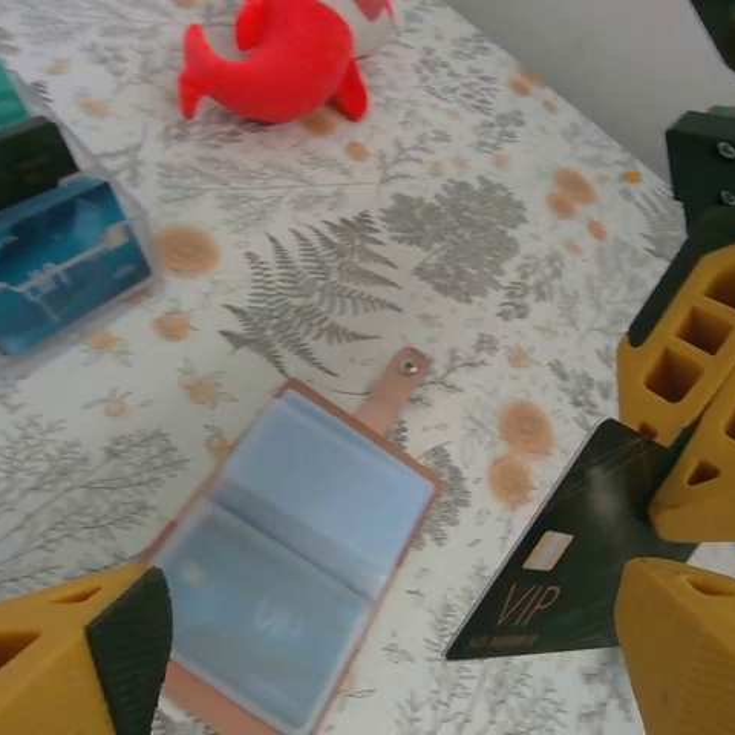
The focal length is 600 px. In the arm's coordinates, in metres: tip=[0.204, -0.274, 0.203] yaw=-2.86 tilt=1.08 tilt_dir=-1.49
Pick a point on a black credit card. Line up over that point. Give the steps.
Black credit card: at (570, 571)
Where the gripper would land: (235, 705)
Gap right in the image ≈ 0.043 m
Gap up in the image ≈ 0.009 m
Image right, in the arm's axes = (cos(yaw), sin(yaw)) = (cos(-2.86), sin(-2.86)) = (-0.961, -0.278)
Image up, in the arm's axes = (-sin(yaw), cos(yaw)) = (0.278, -0.961)
Move = gap right × image right + gap up × image up = 0.043 × (-0.961, -0.278) + 0.009 × (0.278, -0.961) = (-0.039, -0.021) m
New position = tip + move = (0.204, -0.274) + (-0.039, -0.021) = (0.165, -0.295) m
Distance to move = √((-0.039)² + (-0.021)²) = 0.044 m
Lined up before the move (within 0.02 m)? 0.044 ≥ 0.02, so no
